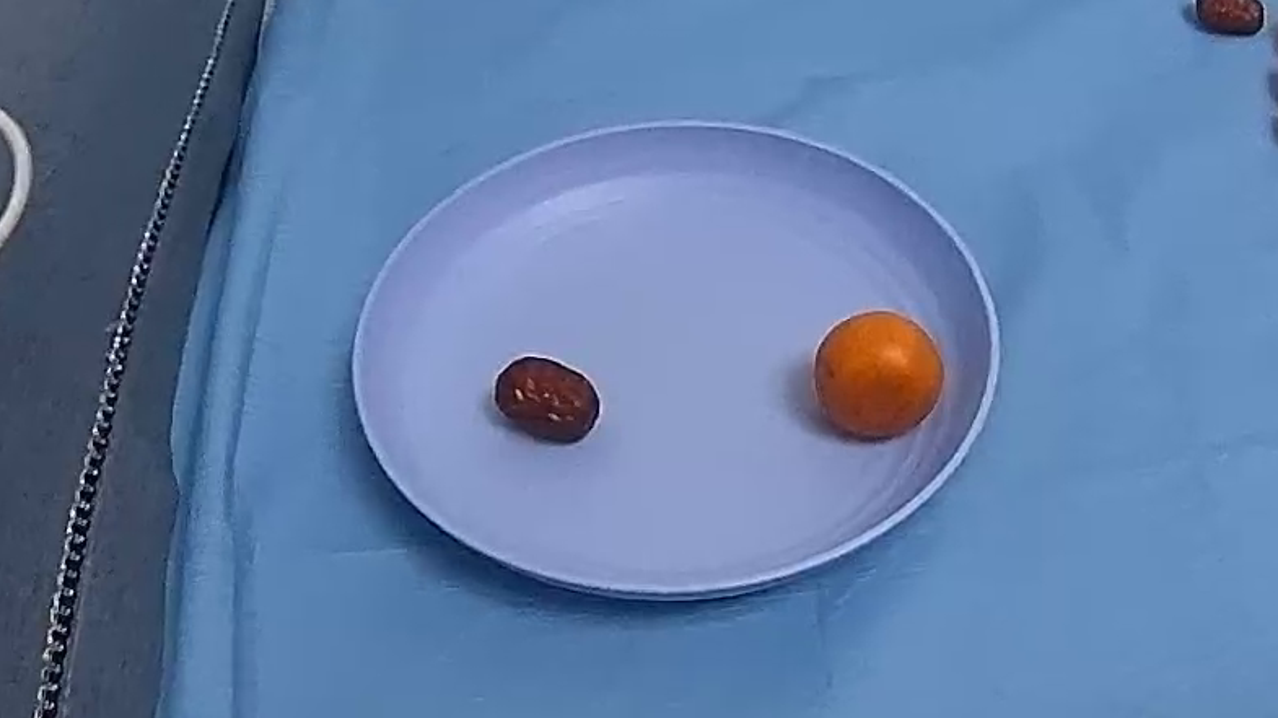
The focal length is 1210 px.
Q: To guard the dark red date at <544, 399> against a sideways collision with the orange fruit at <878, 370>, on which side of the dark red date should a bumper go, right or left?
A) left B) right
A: B
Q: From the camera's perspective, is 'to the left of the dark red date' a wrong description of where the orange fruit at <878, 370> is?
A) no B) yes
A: B
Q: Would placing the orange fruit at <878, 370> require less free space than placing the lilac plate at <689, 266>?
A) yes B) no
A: A
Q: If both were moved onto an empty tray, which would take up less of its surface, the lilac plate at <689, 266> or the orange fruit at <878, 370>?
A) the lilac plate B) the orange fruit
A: B
